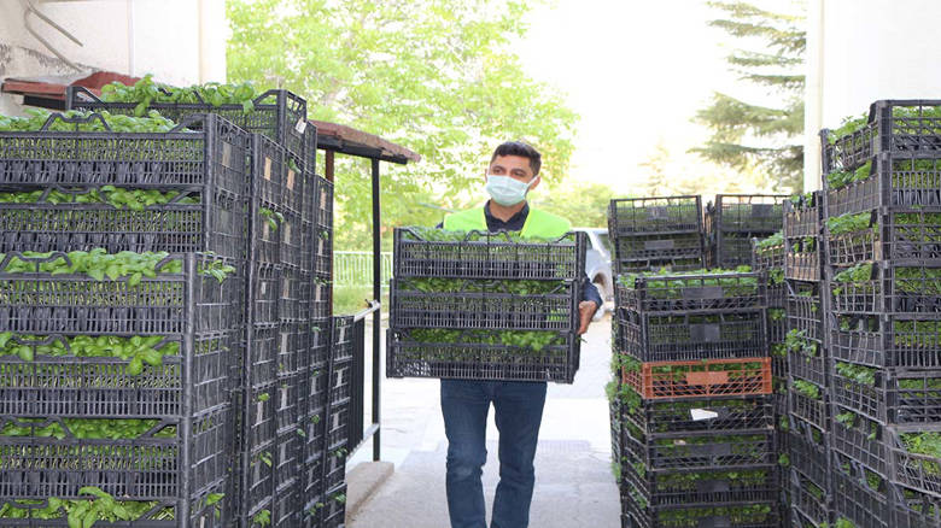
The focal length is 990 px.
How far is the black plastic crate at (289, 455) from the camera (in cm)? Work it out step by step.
Edge pixels: (291, 430), (284, 488)
Physical size ≈ 33.4 cm
Size in pixels = √((291 − 284)² + (488 − 430)²) = 58 px
Distance from the camera = focal length × physical size ÷ size in pixels = 990 × 33.4 ÷ 58 = 570.1 cm
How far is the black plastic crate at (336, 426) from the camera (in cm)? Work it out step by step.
Edge pixels: (338, 400), (336, 447)
Physical size ≈ 32.9 cm
Size in pixels = √((338 − 336)² + (447 − 400)²) = 47 px
Distance from the camera = focal length × physical size ÷ size in pixels = 990 × 32.9 ÷ 47 = 693.0 cm
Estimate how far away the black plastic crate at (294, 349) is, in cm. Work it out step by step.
Edge pixels: (295, 322), (292, 374)
Physical size ≈ 30.0 cm
Size in pixels = √((295 − 292)² + (374 − 322)²) = 52 px
Distance from the camera = focal length × physical size ÷ size in pixels = 990 × 30.0 ÷ 52 = 571.2 cm
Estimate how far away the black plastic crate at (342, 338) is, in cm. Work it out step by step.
Edge pixels: (345, 315), (343, 359)
Physical size ≈ 31.5 cm
Size in pixels = √((345 − 343)² + (359 − 315)²) = 44 px
Distance from the camera = focal length × physical size ÷ size in pixels = 990 × 31.5 ÷ 44 = 708.8 cm
